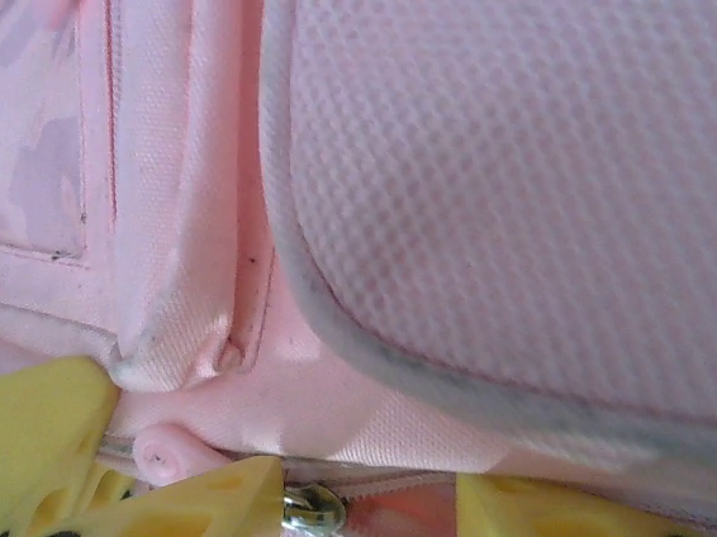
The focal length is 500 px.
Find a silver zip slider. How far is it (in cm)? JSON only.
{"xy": [312, 509], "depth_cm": 9.1}
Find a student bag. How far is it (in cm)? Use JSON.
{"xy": [506, 190], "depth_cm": 6.4}
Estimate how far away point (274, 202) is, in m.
0.075
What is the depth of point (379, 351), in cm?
7.0
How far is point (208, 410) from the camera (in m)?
0.101
